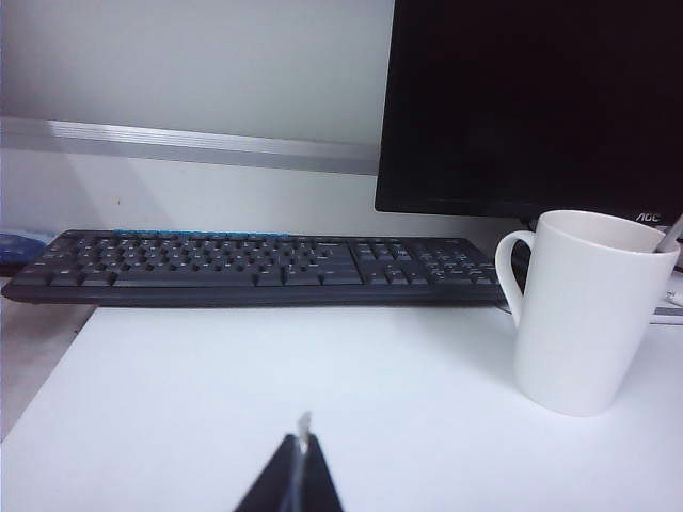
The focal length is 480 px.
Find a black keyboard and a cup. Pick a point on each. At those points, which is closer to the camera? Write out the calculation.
Black keyboard: pixel (257, 266), depth ≈ 44.5 cm
Cup: pixel (582, 316), depth ≈ 30.2 cm
Comparison: 30.2 < 44.5
Answer: cup
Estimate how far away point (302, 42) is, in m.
0.57
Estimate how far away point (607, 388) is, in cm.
32.5
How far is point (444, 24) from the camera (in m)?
0.39
